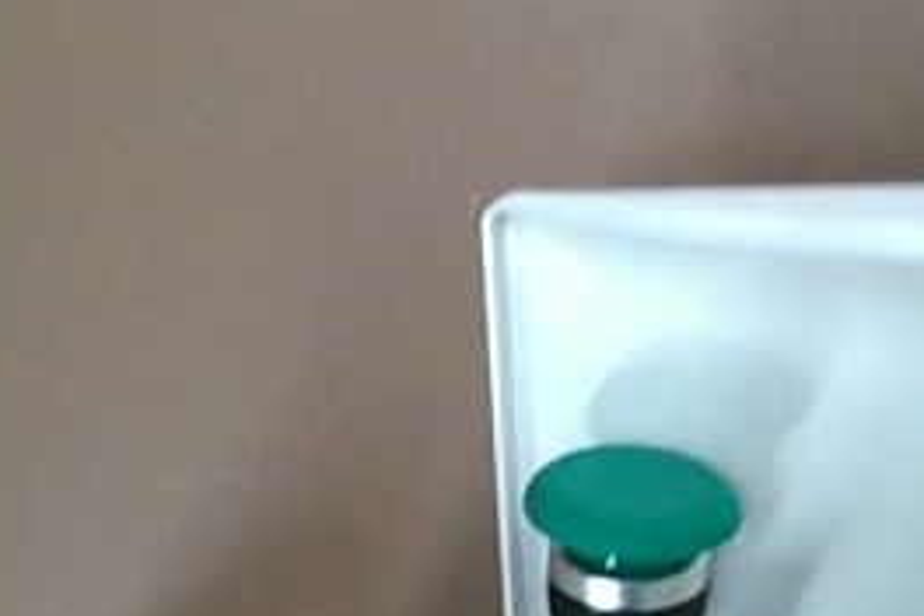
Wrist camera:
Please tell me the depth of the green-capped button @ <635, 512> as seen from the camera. 0.235 metres or so.
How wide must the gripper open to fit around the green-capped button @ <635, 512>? Looks like 0.037 metres.
